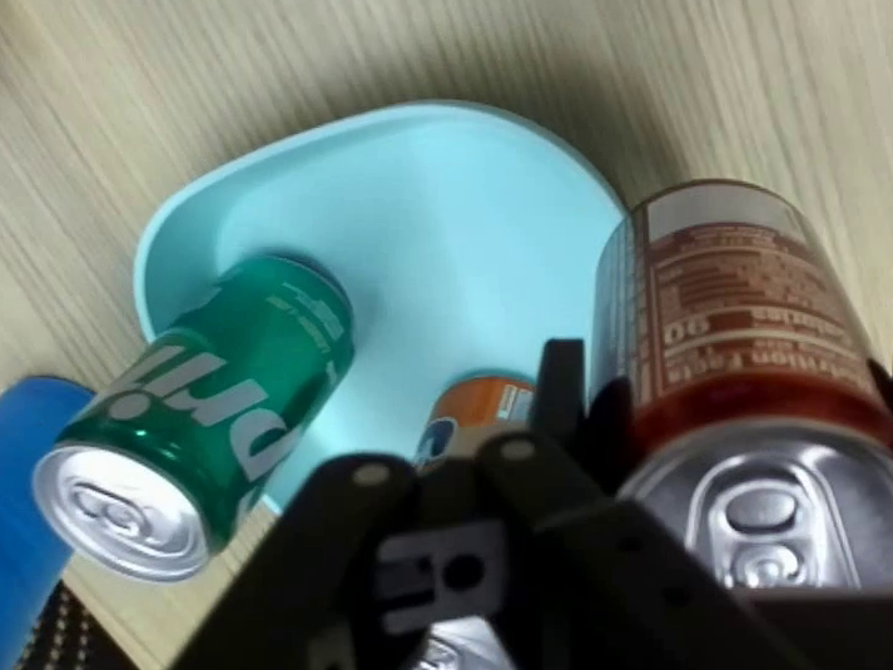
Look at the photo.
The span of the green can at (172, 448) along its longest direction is 11.6cm.
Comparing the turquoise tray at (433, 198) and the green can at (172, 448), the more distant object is the turquoise tray.
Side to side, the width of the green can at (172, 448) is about 5.3cm.
